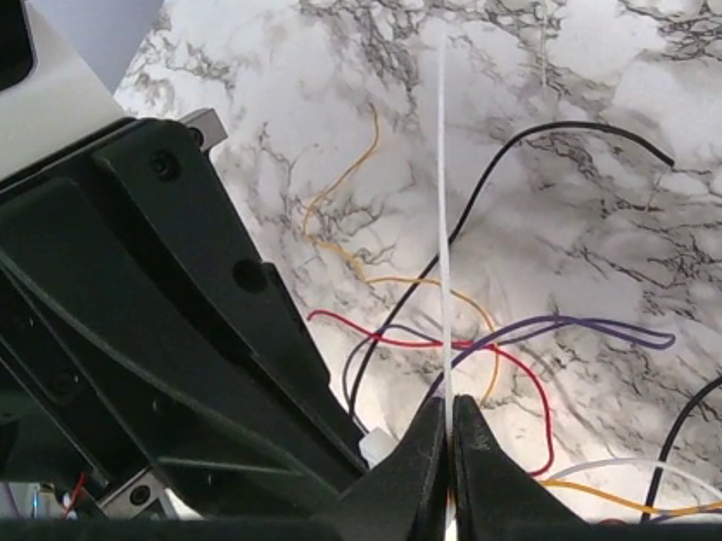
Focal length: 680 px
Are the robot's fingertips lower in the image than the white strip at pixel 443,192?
Yes

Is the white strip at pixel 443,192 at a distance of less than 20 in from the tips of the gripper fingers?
Yes

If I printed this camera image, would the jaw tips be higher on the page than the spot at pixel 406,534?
Yes

